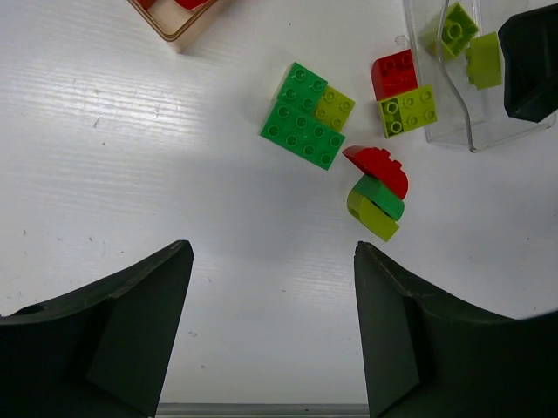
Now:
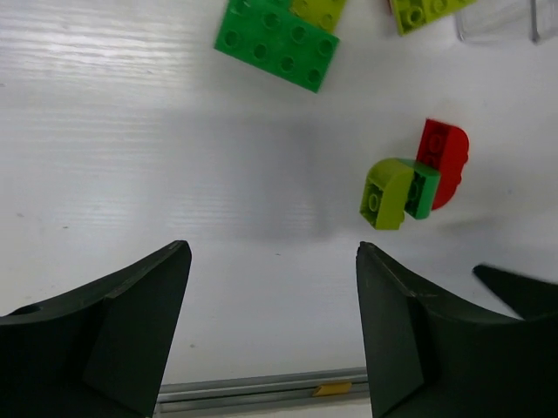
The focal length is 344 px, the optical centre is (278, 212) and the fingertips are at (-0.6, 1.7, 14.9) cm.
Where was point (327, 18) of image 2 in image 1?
[337, 122]
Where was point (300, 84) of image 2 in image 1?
[316, 163]
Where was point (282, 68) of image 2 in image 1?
[305, 152]
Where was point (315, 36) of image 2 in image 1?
[329, 134]
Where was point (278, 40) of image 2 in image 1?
[304, 134]
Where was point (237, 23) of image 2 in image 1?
[278, 122]
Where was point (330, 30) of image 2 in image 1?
[338, 129]
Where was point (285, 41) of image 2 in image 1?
[309, 135]
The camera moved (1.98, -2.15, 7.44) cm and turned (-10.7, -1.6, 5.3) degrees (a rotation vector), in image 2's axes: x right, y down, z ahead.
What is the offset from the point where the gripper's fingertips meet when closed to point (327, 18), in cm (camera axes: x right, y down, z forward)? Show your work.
Same point in image 1: (337, 122)
Lens distortion: small, but the shift is too small to rely on once the turn is undone
Depth ≈ 20.0 cm
Right of the camera = (x - centre x) × depth / focal length = (327 - 278) × 20.0 / 344 = 2.8 cm
Down from the camera = (y - centre y) × depth / focal length = (18 - 212) × 20.0 / 344 = -11.3 cm
From the fingertips = (right, down, depth) - fingertips = (2.8, -11.3, 20.0) - (-0.6, 1.7, 14.9) = (3.4, -13.0, 5.1) cm
Would the fingertips close on that exact spot? no
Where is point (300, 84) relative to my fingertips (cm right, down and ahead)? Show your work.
Same point in image 1: (316, 163)
Lens distortion: small
Without the rotation = (316, 163) rotated by (10.7, 1.6, -5.3) degrees = (320, 91)
Shift in x = 320 - 300 = 20 px
Pixels from centre = 320 - 278 = 42 px
Depth = (focal length × move right - pixels from centre × move ahead) / shift = (344 × 1.98 - 42 × 7.44) / 20 = (681.12 - 312.48) / 20 = 368.64 / 20 = 18.4 cm
Right of the camera = (x - centre x) × depth / focal length = (300 - 278) × 18.4 / 344 = 1.2 cm
Down from the camera = (y - centre y) × depth / focal length = (84 - 212) × 18.4 / 344 = -6.8 cm
From the fingertips = (right, down, depth) - fingertips = (1.2, -6.8, 18.4) - (-0.6, 1.7, 14.9) = (1.8, -8.5, 3.5) cm
Would the fingertips close on that exact spot? no
